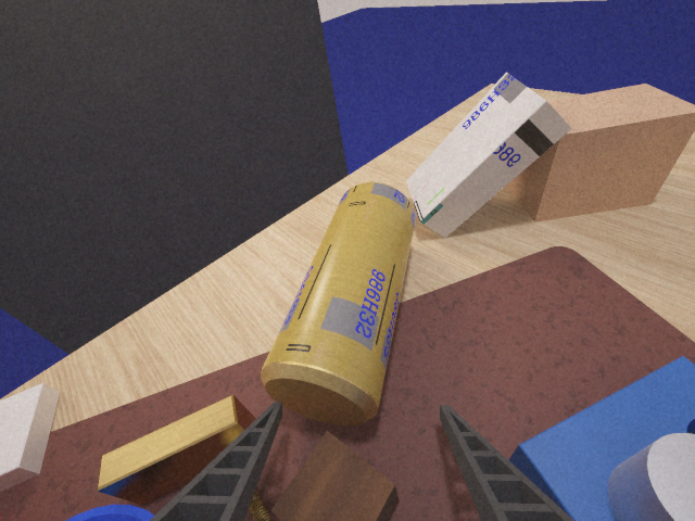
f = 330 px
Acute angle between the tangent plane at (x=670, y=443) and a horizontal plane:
0°
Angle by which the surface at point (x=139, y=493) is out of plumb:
0°
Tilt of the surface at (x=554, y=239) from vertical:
90°
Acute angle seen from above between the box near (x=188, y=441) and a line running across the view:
23°
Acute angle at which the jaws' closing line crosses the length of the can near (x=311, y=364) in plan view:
76°
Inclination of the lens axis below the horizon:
44°
